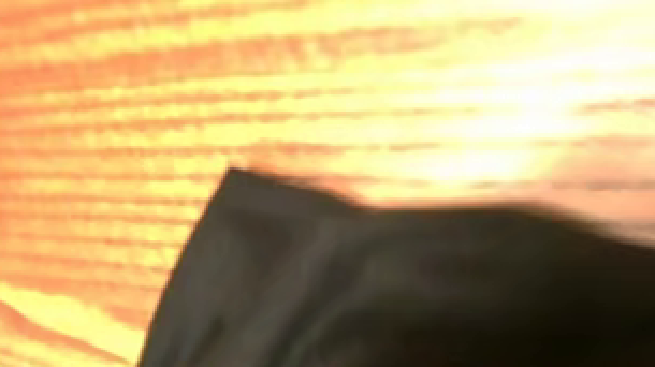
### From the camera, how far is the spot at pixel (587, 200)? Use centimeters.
16.7 centimeters

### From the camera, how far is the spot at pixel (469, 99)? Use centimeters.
17.8 centimeters

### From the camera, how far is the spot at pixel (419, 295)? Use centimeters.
17.5 centimeters

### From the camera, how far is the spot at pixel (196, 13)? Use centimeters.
20.8 centimeters

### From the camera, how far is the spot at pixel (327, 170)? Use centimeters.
19.1 centimeters

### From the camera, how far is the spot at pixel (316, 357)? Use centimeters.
18.3 centimeters

